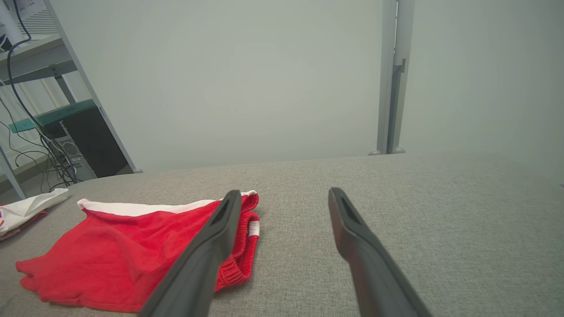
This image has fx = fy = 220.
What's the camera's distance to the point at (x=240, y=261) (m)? 0.230 m.
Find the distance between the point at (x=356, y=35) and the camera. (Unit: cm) 56.4 cm.
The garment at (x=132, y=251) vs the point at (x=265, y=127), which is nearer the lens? The garment at (x=132, y=251).
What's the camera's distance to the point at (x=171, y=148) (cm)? 80.7 cm.
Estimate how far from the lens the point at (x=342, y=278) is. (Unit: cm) 21.1 cm.
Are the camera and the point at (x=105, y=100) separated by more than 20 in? Yes.
